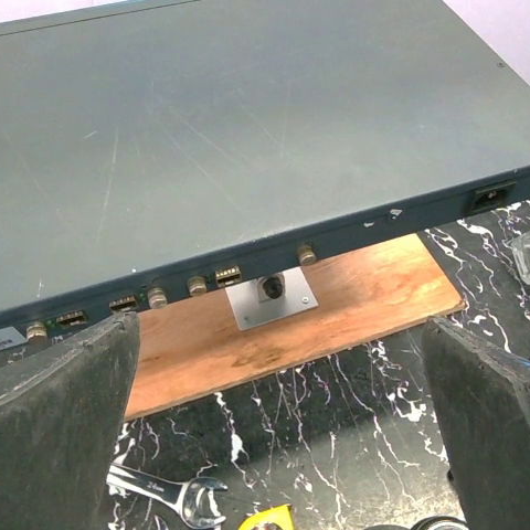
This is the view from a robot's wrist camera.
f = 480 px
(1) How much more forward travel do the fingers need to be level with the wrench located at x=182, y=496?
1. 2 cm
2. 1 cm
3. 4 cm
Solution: 3
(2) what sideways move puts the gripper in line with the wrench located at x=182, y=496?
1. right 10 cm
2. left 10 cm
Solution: 2
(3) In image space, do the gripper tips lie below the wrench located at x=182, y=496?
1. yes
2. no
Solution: 2
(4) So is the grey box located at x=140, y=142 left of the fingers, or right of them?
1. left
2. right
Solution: 1
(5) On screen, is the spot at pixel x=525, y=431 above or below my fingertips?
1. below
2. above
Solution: 1
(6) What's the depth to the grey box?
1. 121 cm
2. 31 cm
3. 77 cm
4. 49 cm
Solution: 2
